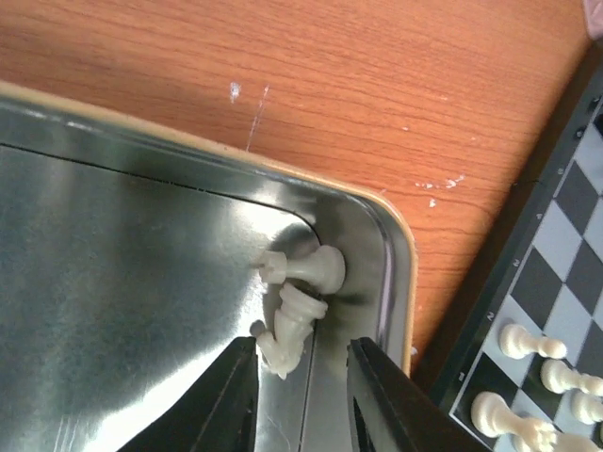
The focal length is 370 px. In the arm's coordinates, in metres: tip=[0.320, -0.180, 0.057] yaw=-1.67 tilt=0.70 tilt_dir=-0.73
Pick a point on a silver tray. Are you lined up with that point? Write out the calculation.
Silver tray: at (137, 223)
Spot straight below the gripper: (252, 336)
Error right in the image ≈ -0.040 m
Error up in the image ≈ 0.039 m
Image right, in the arm's axes = (cos(yaw), sin(yaw)) = (cos(-1.67), sin(-1.67)) = (-0.099, -0.995)
Image up, in the arm's axes = (-sin(yaw), cos(yaw)) = (0.995, -0.099)
Move = error right · image right + error up · image up = -0.040 · (-0.099, -0.995) + 0.039 · (0.995, -0.099) = (0.043, 0.036) m
Goal = tip + move = (0.320, -0.180) + (0.043, 0.036) = (0.363, -0.144) m
Length of the move = √(0.043² + 0.036²) = 0.056 m
Lined up (within 0.02 m)? 0.056 ≥ 0.02, so no
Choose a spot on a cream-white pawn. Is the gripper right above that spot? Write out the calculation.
Cream-white pawn: at (558, 377)
Spot straight below the gripper: (252, 336)
Error right in the image ≈ 0.150 m
Error up in the image ≈ -0.028 m
Image right, in the arm's axes = (cos(yaw), sin(yaw)) = (cos(-1.67), sin(-1.67)) = (-0.099, -0.995)
Image up, in the arm's axes = (-sin(yaw), cos(yaw)) = (0.995, -0.099)
Move = error right · image right + error up · image up = 0.150 · (-0.099, -0.995) + (-0.028) · (0.995, -0.099) = (-0.043, -0.146) m
Goal = tip + move = (0.320, -0.180) + (-0.043, -0.146) = (0.277, -0.326) m
Length of the move = √((-0.043)² + (-0.146)²) = 0.152 m
Lined up (within 0.02 m)? 0.152 ≥ 0.02, so no
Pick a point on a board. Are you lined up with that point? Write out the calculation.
Board: at (543, 286)
Spot straight below the gripper: (252, 336)
Error right in the image ≈ 0.151 m
Error up in the image ≈ 0.015 m
Image right, in the arm's axes = (cos(yaw), sin(yaw)) = (cos(-1.67), sin(-1.67)) = (-0.099, -0.995)
Image up, in the arm's axes = (-sin(yaw), cos(yaw)) = (0.995, -0.099)
Move = error right · image right + error up · image up = 0.151 · (-0.099, -0.995) + 0.015 · (0.995, -0.099) = (0.000, -0.152) m
Goal = tip + move = (0.320, -0.180) + (0.000, -0.152) = (0.320, -0.332) m
Length of the move = √(0.000² + (-0.152)²) = 0.152 m
Lined up (within 0.02 m)? 0.152 ≥ 0.02, so no
